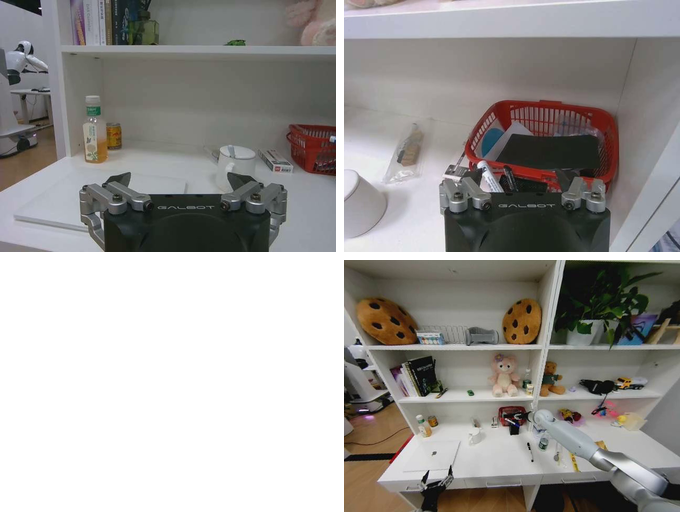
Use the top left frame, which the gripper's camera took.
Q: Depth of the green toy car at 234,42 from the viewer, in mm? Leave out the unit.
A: 551
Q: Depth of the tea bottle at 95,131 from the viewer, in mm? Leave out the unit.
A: 601
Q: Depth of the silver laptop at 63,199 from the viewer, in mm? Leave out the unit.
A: 427
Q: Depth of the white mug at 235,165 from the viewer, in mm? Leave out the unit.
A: 466
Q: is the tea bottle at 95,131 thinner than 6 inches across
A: yes
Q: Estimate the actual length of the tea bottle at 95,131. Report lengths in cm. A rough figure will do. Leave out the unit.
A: 20
